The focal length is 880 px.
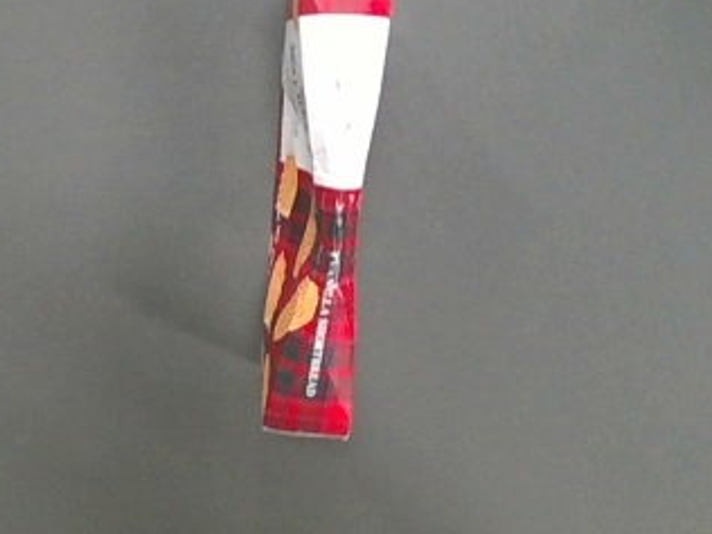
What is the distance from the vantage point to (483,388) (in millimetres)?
518

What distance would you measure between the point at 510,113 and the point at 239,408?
0.23 m

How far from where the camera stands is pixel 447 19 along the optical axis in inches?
18.71

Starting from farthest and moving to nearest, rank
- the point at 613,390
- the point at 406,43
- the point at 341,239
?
1. the point at 613,390
2. the point at 406,43
3. the point at 341,239

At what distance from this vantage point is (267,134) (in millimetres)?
480

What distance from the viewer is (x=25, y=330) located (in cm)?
49.1

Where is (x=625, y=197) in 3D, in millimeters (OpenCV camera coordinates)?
(145, -38, 502)

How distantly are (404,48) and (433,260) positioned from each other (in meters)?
0.12

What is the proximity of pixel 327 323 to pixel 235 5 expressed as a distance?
0.609 ft

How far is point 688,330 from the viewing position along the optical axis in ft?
1.71

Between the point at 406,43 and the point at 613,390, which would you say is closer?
the point at 406,43

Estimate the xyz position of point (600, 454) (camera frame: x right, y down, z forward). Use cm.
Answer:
(14.0, 10.9, 53.1)

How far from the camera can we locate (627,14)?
48.2 centimetres

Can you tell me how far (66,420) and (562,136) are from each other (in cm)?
32.6

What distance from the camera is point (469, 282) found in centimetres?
50.5

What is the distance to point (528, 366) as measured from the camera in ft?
1.70

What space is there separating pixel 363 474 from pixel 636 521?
0.536 feet

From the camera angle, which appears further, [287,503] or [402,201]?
[287,503]

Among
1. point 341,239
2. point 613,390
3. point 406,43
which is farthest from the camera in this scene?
point 613,390

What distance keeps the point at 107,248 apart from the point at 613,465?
1.051ft

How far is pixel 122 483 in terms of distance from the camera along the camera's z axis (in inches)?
20.25

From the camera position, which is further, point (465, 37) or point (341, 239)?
point (465, 37)

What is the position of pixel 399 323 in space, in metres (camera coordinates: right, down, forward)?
(0.023, 0.032, 0.507)
